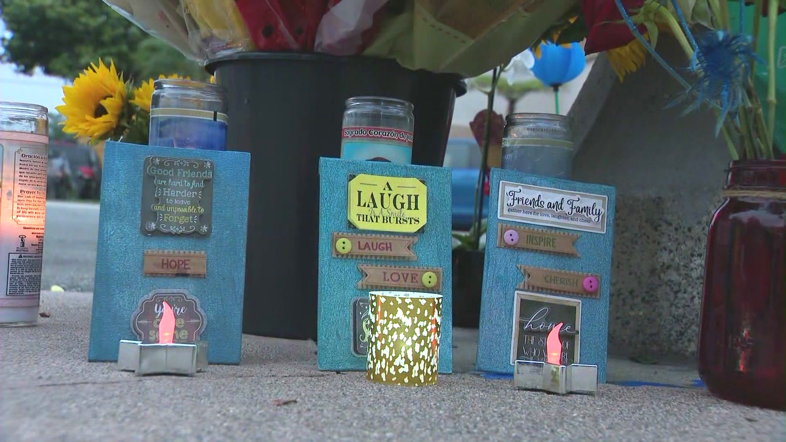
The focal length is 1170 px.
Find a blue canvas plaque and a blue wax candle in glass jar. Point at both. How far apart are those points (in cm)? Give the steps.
Blue canvas plaque: pixel (171, 247), depth ≈ 94.1 cm
Blue wax candle in glass jar: pixel (188, 115), depth ≈ 95.9 cm
Difference across the image ≈ 10.8 cm
Depth difference = 95.9 − 94.1 = 1.8 cm
Straight-line distance = √(difference across the image² + depth difference²) = √(10.8² + 1.8²) = 10.9 cm
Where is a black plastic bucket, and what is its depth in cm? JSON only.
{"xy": [292, 152], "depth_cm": 112.1}
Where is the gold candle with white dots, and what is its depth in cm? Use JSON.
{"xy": [404, 338], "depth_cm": 89.9}
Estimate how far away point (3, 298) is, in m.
1.04
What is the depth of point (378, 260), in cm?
96.8
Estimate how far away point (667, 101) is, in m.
1.24
